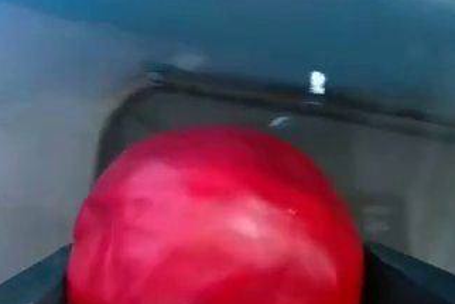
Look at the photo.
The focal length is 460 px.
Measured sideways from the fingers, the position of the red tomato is 0.005 meters left.
